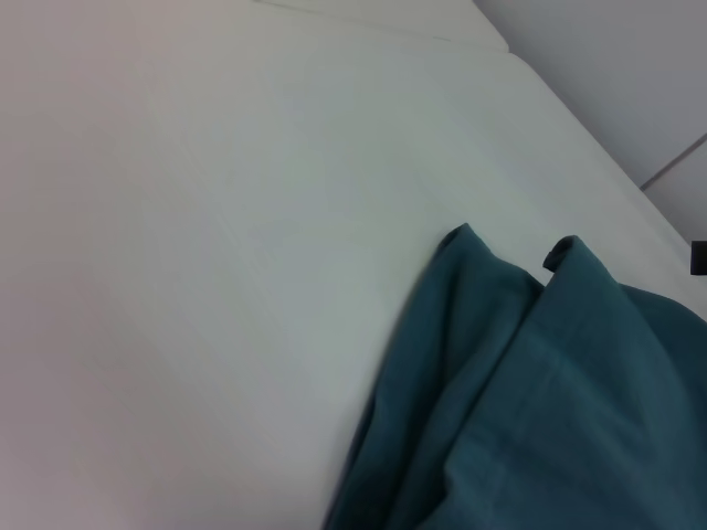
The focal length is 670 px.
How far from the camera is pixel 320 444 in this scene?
0.237 meters

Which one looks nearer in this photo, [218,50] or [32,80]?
[32,80]

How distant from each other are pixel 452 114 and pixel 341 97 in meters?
0.125

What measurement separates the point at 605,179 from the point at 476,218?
283 millimetres

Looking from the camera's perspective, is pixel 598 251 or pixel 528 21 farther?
pixel 528 21

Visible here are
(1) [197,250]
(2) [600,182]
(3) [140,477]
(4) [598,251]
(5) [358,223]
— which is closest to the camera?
(3) [140,477]

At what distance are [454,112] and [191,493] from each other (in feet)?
1.284

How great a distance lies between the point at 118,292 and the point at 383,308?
0.408 feet

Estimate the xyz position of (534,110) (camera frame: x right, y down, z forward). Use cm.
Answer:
(17.9, -15.2, 64.7)

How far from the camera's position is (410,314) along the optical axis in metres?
0.310

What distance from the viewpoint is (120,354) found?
21.1 cm

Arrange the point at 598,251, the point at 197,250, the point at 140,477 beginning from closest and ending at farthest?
the point at 140,477 < the point at 197,250 < the point at 598,251

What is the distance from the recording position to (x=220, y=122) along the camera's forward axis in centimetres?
32.1

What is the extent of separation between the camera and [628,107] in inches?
28.27

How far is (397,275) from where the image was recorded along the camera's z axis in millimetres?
330

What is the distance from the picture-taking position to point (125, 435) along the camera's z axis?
195 mm

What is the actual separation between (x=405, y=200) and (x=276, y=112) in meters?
0.087

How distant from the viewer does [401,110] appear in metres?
0.458

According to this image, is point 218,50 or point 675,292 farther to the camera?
point 675,292

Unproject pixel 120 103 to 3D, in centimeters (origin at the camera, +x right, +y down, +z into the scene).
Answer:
(-9.5, -7.0, 28.6)

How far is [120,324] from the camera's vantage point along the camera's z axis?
218 millimetres

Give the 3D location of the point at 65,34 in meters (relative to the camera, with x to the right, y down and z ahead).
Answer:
(-0.121, -0.102, 0.293)

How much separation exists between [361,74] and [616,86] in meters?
0.386
